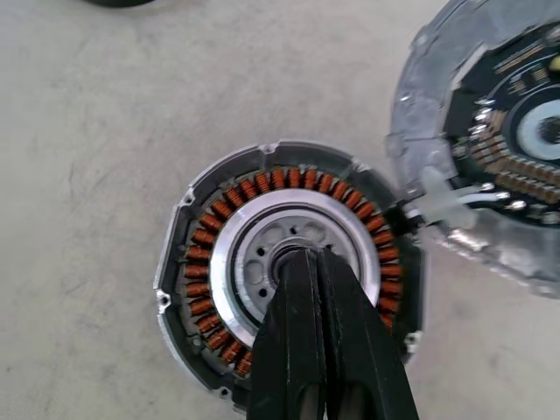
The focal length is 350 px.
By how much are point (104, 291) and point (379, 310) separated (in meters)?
0.112

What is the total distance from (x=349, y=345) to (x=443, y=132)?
0.286ft

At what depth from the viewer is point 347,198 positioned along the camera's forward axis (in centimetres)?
12.2

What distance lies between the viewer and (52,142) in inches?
6.39

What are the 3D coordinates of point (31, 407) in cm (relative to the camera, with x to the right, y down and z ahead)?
(-9.3, 7.6, 12.9)

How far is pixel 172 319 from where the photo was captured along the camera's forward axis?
0.108m

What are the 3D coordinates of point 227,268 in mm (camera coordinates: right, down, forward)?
(-16, 20, 115)

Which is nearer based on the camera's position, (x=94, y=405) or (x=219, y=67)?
(x=94, y=405)

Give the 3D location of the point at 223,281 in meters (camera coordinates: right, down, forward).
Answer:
(-0.017, 0.024, 0.113)

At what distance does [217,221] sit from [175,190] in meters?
0.051

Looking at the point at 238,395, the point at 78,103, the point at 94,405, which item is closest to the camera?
the point at 238,395

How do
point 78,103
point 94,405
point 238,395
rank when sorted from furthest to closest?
point 78,103 → point 94,405 → point 238,395

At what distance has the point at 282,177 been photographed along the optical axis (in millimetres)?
124

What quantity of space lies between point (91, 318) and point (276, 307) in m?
0.106

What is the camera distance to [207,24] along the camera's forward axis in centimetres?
19.2

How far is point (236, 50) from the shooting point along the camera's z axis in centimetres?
18.8

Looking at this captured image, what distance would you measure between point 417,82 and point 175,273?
10.4 cm

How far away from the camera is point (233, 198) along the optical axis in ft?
0.397

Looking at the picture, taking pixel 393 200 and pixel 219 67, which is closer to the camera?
pixel 393 200

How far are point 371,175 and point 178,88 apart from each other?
113 millimetres

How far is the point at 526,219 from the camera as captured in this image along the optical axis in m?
0.109

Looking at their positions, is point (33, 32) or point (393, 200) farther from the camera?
point (33, 32)

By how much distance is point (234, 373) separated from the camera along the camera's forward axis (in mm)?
106
